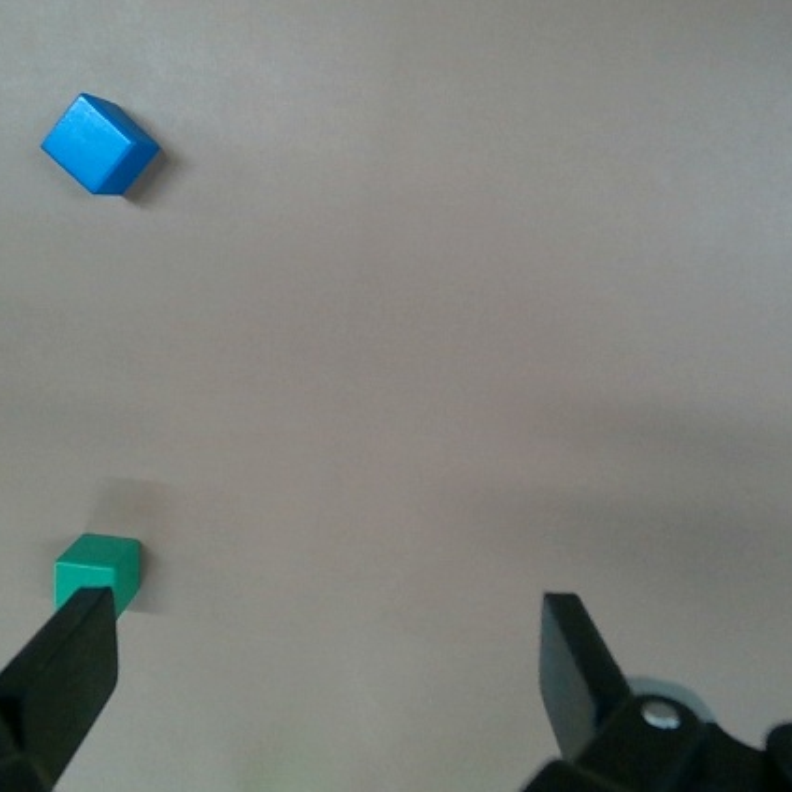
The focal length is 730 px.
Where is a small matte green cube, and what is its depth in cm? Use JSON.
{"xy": [99, 559], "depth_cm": 56.6}
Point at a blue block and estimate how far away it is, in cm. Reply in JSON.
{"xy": [103, 148], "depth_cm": 49.2}
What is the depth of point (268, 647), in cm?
61.7
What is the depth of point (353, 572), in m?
0.60
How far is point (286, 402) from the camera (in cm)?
57.3
